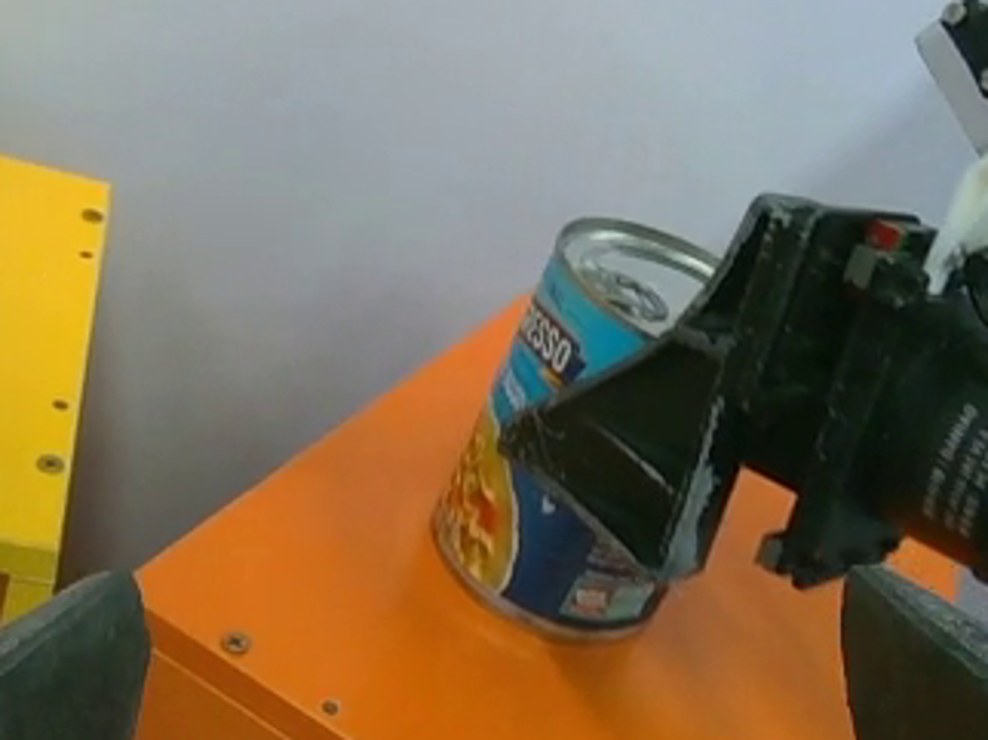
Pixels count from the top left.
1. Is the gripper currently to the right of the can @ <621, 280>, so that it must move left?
Nope.
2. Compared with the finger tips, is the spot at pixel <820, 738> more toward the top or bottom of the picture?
Bottom.
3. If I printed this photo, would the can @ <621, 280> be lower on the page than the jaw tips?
Nope.
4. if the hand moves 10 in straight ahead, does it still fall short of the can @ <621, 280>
Nope.
